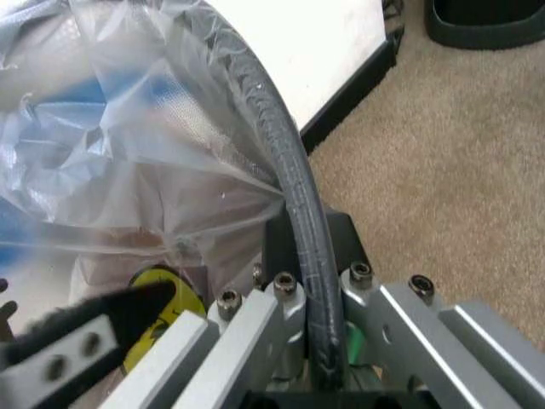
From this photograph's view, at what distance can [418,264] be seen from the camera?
389 mm

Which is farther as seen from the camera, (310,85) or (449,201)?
(310,85)

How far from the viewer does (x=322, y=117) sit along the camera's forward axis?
53.2cm

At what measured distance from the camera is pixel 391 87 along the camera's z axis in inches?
21.27

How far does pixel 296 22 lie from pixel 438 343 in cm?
44.1

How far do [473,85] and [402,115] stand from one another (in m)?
0.113

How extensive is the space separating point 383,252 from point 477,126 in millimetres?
213

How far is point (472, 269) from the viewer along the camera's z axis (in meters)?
0.355

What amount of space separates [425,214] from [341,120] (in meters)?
0.218

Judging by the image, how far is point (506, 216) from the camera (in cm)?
36.1

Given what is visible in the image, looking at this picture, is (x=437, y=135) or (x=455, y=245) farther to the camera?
(x=437, y=135)

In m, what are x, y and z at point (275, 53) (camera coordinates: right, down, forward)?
(0.008, -0.184, 0.437)

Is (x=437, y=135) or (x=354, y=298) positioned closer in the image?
(x=354, y=298)

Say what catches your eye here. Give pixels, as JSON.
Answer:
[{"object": "bag film", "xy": [152, 145]}]

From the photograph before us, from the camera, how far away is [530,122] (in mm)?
395

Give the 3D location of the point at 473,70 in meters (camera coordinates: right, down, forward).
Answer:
(0.352, -0.179, 0.473)

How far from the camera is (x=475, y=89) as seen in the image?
45.7 centimetres

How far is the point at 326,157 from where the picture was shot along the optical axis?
540 mm
